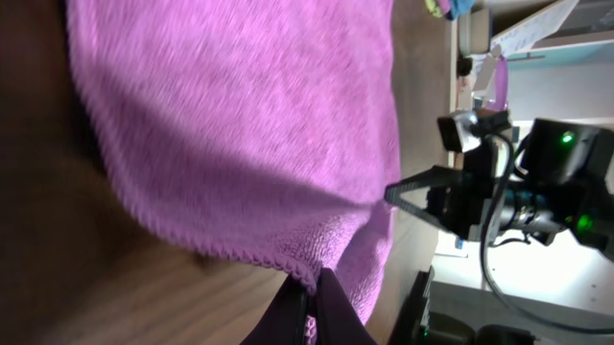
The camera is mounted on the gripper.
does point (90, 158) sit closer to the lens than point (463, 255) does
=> yes
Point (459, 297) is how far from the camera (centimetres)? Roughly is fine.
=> 291 cm
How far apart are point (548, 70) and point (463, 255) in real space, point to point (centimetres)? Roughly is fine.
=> 176 cm
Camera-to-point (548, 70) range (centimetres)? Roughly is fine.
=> 223 cm
